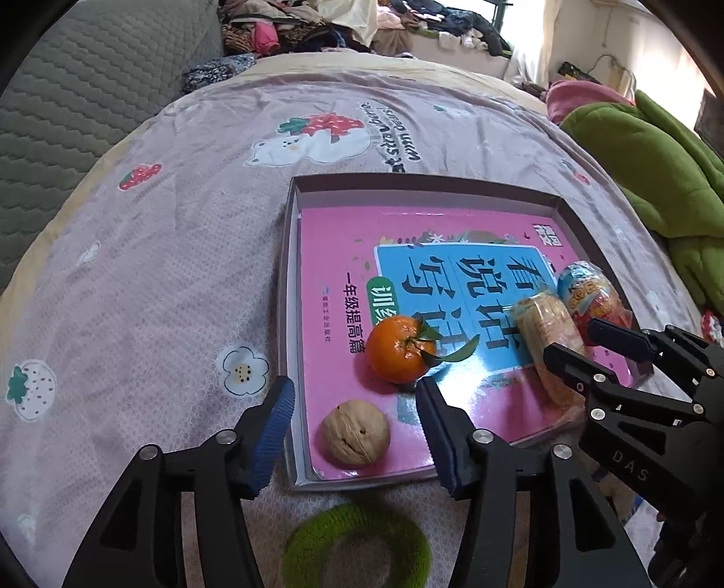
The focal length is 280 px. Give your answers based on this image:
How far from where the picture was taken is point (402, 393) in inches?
6.23

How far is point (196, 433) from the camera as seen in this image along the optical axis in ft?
0.419

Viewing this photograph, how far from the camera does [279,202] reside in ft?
0.763

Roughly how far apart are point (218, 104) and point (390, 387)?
573 millimetres

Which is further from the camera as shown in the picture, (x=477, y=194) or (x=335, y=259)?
(x=477, y=194)

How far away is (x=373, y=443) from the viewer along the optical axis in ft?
0.395

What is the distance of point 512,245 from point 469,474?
0.227m

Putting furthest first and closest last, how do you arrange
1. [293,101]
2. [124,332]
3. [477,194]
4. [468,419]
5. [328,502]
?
[293,101], [477,194], [124,332], [328,502], [468,419]

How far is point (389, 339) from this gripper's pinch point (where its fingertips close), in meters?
0.029

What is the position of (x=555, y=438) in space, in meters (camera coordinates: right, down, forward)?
(0.135, 0.087, 0.140)

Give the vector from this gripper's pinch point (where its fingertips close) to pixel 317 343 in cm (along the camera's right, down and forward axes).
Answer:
(-2.4, -1.4, 4.0)

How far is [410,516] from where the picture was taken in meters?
0.120

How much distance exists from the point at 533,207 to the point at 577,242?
65 millimetres

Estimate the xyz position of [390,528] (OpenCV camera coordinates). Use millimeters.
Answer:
(16, 105, 104)

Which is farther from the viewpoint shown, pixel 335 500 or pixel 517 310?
pixel 517 310

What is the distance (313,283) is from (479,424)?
0.473ft

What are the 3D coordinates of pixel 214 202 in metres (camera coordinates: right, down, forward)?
(-0.138, -0.103, 0.230)

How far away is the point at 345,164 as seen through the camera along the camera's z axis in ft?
0.897

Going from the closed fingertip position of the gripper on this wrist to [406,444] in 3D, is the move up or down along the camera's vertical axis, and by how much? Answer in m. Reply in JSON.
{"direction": "down", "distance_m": 0.041}

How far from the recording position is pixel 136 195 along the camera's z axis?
238 millimetres

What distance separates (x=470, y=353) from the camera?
172 millimetres

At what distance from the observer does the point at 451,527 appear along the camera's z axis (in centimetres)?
11.5

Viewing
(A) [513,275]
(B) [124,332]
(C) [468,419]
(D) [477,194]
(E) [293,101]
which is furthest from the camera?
(E) [293,101]

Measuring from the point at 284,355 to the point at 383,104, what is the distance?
457 millimetres

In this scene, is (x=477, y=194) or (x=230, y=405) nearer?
(x=230, y=405)

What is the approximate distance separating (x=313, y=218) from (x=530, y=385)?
212 millimetres

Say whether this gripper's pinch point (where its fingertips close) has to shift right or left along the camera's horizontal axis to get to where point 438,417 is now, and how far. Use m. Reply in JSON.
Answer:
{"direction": "right", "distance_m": 0.027}
